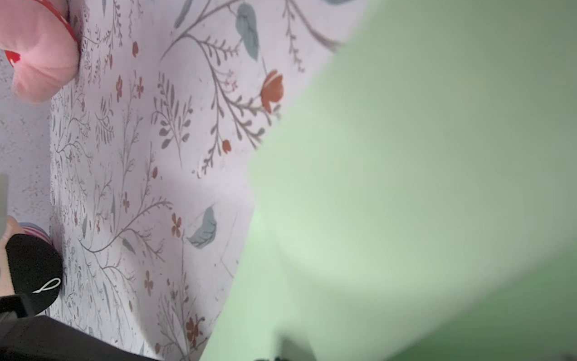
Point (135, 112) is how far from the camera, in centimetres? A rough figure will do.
20 cm
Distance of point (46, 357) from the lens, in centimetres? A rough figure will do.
11 cm
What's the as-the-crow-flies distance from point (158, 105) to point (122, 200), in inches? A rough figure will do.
3 in
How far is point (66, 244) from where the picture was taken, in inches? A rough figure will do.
16 in
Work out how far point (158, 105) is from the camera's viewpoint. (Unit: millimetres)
172 mm
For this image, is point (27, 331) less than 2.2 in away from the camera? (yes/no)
No
